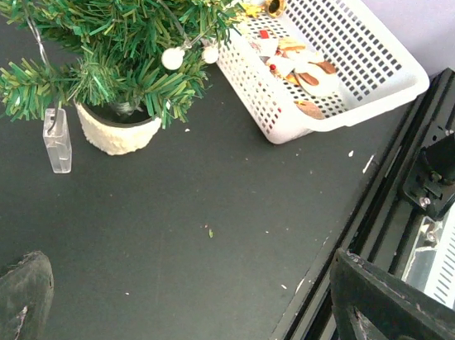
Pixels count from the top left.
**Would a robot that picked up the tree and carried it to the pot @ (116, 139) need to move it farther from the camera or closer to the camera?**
Farther

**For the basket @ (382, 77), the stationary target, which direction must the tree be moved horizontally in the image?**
Right

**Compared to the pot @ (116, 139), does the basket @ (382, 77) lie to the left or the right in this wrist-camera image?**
Right

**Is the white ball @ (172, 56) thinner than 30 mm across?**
Yep

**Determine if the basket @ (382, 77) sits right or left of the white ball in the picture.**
Right

